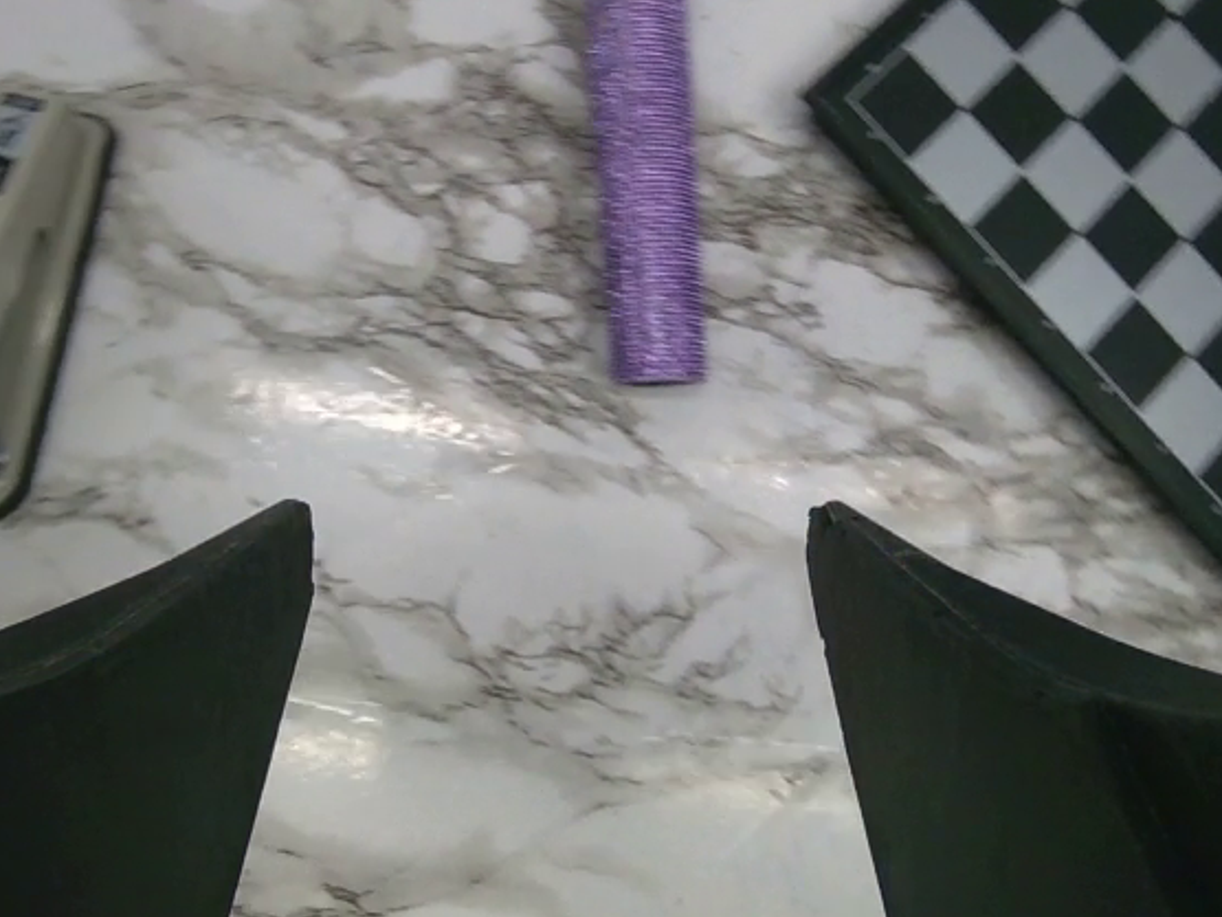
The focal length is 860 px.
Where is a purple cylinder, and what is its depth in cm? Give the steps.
Pixel: (642, 139)
Edge pixels: (594, 132), (693, 125)
Span in the image = √((693 − 594)² + (132 − 125)²) = 99 px
Real span ≈ 3.8 cm
Distance from the camera = focal length × real span ÷ span in the image = 860 × 3.8 ÷ 99 = 33.0 cm
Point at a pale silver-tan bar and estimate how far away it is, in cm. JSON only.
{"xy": [1, 295], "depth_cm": 28.6}
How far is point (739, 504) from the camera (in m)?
0.350
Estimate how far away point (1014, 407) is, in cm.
37.1
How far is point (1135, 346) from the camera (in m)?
0.358
